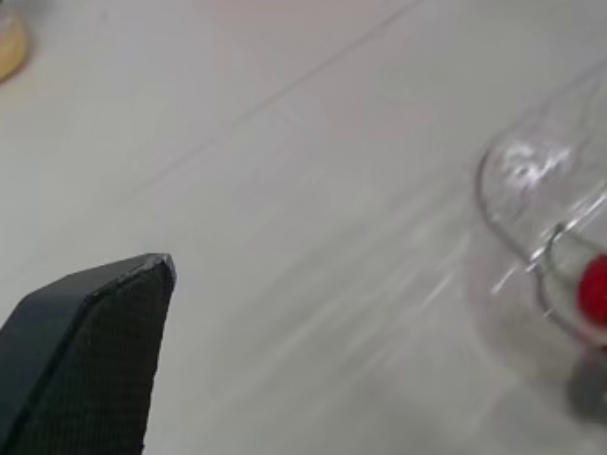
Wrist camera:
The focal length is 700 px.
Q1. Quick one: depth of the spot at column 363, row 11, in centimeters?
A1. About 44.7 cm.

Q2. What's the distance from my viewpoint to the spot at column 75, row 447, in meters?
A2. About 0.069 m.

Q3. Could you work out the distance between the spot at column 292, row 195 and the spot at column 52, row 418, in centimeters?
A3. About 27.5 cm.

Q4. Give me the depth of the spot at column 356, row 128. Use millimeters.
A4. About 369 mm.

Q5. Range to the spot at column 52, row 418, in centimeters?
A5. About 6.5 cm.

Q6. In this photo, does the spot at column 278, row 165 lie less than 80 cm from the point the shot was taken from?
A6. Yes.

